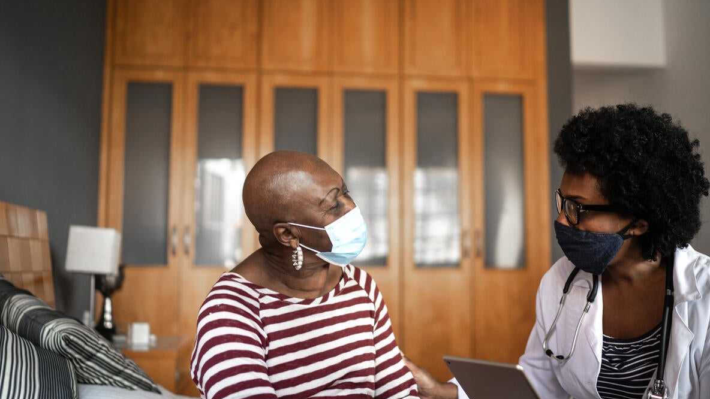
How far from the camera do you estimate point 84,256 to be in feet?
9.00

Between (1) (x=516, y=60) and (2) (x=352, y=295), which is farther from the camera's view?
(1) (x=516, y=60)

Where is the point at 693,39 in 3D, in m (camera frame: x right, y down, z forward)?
(2.23, -1.06, 4.01)

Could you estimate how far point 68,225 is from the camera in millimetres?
3118

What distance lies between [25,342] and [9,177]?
1.12m

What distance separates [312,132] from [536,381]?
256cm

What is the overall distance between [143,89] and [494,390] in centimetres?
330

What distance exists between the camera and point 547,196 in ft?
13.2

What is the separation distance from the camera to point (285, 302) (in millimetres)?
1300

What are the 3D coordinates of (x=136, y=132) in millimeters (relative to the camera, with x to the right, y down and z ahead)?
(-1378, -422, 3833)

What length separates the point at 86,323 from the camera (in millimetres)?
2917

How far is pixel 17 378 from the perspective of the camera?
1.31 m

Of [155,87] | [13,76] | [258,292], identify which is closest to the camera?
[258,292]

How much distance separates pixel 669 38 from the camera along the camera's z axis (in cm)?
433

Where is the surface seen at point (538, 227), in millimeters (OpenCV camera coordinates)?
(1210, 184, 4021)

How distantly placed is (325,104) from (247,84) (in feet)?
1.70

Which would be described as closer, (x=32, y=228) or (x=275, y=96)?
(x=32, y=228)

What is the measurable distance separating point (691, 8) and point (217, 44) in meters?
3.10

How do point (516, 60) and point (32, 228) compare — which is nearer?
point (32, 228)

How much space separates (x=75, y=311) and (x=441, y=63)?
8.77ft

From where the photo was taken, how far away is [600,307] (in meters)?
1.57

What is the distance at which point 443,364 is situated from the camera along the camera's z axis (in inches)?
153

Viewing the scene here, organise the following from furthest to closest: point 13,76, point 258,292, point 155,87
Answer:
point 155,87, point 13,76, point 258,292
